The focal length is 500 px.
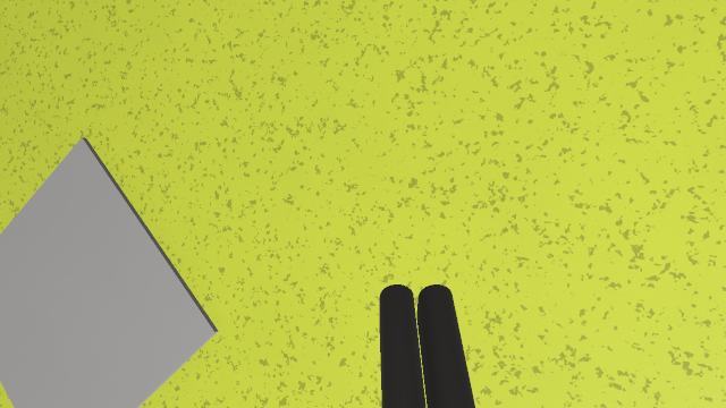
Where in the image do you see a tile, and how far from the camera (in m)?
[90,297], 0.183 m

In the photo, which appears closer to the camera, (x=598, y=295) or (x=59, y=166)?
(x=598, y=295)

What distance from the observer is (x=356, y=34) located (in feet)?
0.510

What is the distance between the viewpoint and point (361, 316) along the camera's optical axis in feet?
0.494

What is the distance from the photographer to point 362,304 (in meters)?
0.151

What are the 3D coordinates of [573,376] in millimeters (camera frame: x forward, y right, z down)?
(131, 55, 45)

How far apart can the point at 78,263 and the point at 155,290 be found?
0.036 meters

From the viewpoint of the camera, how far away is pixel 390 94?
5.94 inches

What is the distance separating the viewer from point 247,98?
16.7 cm

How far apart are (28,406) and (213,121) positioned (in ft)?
0.428

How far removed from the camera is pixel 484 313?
139 millimetres

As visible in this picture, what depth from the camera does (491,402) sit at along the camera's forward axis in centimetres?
13.7

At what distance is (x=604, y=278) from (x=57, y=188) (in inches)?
7.47

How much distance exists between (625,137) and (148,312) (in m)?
0.158

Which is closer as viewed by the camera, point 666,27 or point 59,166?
point 666,27

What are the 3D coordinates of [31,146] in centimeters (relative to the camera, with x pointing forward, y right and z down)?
(19.9, -13.1, -2.3)

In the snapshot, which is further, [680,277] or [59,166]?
[59,166]

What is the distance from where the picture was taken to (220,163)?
0.170 meters
